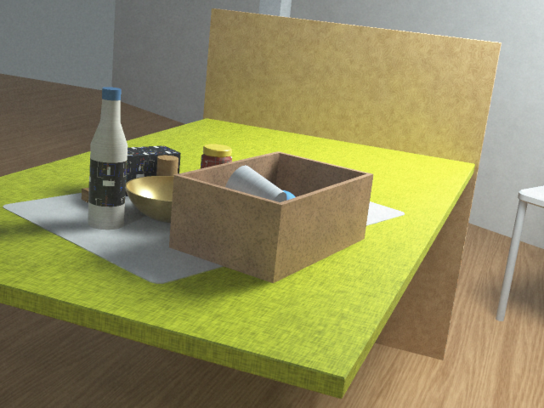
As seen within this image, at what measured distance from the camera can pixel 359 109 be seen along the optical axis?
2.188 m

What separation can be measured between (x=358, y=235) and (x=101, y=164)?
455 millimetres

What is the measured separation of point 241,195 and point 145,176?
1.357 feet

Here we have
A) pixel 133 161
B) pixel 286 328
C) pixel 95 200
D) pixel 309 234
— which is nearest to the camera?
pixel 286 328

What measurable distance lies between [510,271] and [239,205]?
168.7 cm

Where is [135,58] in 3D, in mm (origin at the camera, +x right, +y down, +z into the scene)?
(-1067, -1140, 5907)

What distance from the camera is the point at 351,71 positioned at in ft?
7.126

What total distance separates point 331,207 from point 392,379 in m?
1.065

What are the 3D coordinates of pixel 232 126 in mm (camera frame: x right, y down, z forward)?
(-120, -235, 2283)

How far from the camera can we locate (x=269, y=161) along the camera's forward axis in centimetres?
138.6

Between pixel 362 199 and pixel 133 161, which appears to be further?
pixel 133 161

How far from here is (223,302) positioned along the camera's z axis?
1027mm

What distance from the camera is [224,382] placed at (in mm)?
2014

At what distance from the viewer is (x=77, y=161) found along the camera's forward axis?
5.507 feet

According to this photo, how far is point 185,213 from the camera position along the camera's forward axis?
3.853ft

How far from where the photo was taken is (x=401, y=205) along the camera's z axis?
1.605 meters

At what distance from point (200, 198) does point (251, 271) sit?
0.137 meters

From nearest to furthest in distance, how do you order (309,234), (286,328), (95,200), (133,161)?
(286,328) < (309,234) < (95,200) < (133,161)

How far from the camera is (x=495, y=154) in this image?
3.588m

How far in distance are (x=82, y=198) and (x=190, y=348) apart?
0.569 m

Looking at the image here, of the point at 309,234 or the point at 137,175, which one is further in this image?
the point at 137,175

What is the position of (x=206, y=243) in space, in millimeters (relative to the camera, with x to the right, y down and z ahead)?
(-100, 61, 1162)
